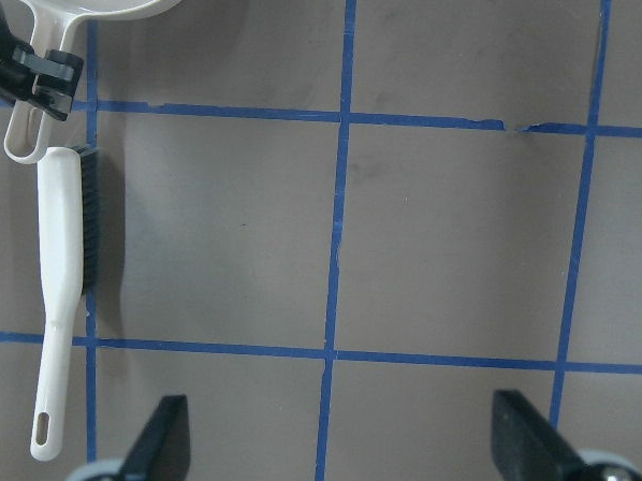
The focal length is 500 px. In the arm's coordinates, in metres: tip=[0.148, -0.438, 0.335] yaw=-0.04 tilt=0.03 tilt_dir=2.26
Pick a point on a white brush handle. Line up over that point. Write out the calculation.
White brush handle: at (60, 217)
Going straight down, the gripper lands at: (320, 257)
Offset right in the image ≈ -0.230 m
Offset up in the image ≈ 0.047 m
Image right, in the arm's axes = (cos(yaw), sin(yaw)) = (cos(-0.04), sin(-0.04)) = (0.999, -0.040)
Image up, in the arm's axes = (-sin(yaw), cos(yaw)) = (0.040, 0.999)
Move = offset right · image right + offset up · image up = -0.230 · (0.999, -0.040) + 0.047 · (0.040, 0.999) = (-0.228, 0.056) m
Target = tip + move = (0.148, -0.438) + (-0.228, 0.056) = (-0.080, -0.382) m
Distance to move = √((-0.228)² + 0.056²) = 0.235 m
Lined up to begin with (within 0.02 m)? 0.235 ≥ 0.02, so no
